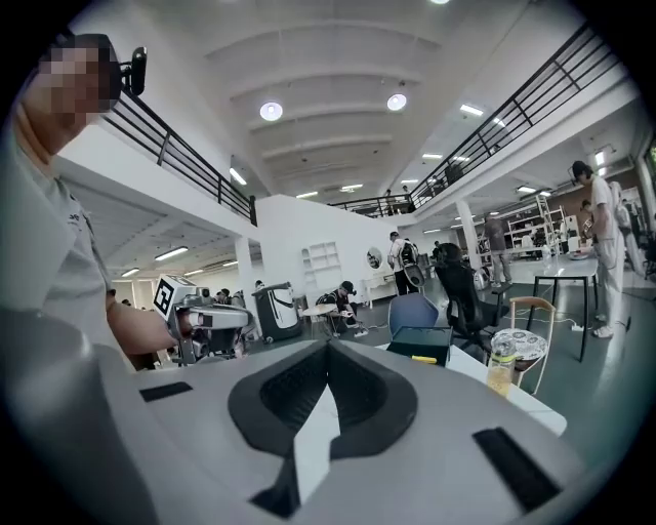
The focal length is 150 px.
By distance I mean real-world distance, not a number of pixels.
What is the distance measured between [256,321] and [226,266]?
3.596 meters

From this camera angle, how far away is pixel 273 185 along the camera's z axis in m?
6.378

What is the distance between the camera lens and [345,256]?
406.1cm

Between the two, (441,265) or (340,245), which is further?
(340,245)

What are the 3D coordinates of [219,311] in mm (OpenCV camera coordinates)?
(-171, 75, 207)

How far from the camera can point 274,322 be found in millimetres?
2720

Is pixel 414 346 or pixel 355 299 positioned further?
pixel 355 299

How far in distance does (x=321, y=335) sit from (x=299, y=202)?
339.3 centimetres

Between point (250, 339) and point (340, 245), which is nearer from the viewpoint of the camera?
point (250, 339)

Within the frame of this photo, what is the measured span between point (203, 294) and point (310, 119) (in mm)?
6106

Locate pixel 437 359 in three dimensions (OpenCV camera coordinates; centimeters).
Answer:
(39.9, 35.5, 44.8)

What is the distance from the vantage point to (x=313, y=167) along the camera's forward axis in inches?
249.49

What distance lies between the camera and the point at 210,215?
214.9 centimetres

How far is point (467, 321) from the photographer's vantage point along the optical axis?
3.466 ft

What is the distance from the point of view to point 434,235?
6.811 m

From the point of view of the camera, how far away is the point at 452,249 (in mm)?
1124

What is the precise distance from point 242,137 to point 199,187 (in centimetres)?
286.8

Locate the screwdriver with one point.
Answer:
(422, 359)
